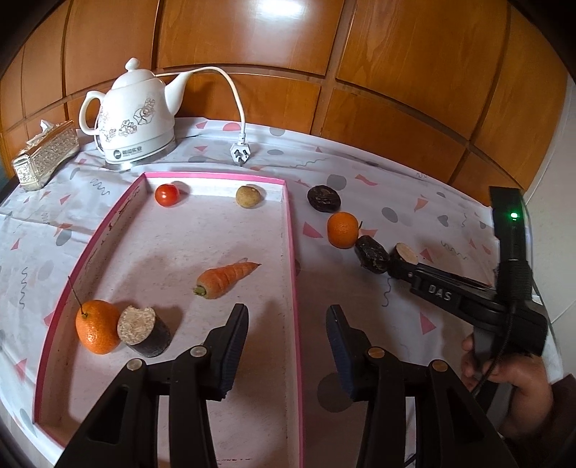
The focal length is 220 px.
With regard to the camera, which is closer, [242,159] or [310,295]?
[310,295]

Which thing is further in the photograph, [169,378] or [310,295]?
[310,295]

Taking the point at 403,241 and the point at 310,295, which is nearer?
the point at 310,295

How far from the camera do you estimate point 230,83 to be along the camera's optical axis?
271mm

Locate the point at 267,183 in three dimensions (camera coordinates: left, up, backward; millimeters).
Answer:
(22, 81, -255)

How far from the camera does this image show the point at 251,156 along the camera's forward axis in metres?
0.360

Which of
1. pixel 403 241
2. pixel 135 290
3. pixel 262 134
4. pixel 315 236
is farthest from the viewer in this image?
pixel 262 134

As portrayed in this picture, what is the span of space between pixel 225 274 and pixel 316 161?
29.7 cm

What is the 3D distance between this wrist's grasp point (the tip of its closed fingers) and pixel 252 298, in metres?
0.053

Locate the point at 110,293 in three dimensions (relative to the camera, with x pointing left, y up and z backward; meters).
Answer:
(0.154, -0.037, -0.147)

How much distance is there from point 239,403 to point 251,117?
0.476 metres

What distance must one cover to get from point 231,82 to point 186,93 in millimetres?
165

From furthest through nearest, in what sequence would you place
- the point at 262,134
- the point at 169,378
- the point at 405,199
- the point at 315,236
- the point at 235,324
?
the point at 262,134, the point at 405,199, the point at 315,236, the point at 235,324, the point at 169,378

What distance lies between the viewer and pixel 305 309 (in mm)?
180

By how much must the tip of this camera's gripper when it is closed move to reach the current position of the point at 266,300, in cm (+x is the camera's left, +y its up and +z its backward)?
(1.6, -0.5, -4.6)

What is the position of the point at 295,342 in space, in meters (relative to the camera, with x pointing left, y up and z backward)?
(-0.006, -0.057, -0.129)

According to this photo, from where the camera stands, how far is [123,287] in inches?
6.10

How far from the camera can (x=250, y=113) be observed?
1.293ft

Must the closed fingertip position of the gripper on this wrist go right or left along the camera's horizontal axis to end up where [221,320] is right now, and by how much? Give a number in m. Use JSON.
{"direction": "left", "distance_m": 0.048}

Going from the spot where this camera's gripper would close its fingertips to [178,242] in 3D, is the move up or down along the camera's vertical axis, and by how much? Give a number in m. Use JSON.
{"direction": "up", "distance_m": 0.044}

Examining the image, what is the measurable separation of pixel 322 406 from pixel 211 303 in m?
0.116

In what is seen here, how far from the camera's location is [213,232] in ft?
0.711

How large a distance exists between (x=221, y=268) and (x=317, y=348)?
9.8 cm

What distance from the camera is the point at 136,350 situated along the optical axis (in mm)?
114

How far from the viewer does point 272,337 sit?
0.156 m

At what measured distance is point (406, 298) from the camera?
0.213 m

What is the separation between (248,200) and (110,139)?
28.0 cm
